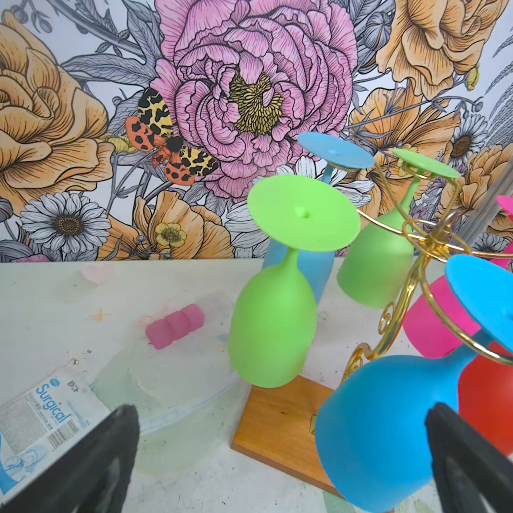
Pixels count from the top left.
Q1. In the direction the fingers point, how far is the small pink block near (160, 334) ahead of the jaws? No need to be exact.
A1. Roughly 30 cm

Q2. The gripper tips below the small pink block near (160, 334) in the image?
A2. Yes

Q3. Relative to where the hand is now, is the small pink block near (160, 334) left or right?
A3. Left

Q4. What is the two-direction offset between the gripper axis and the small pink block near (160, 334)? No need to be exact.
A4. Left 19 cm, down 22 cm

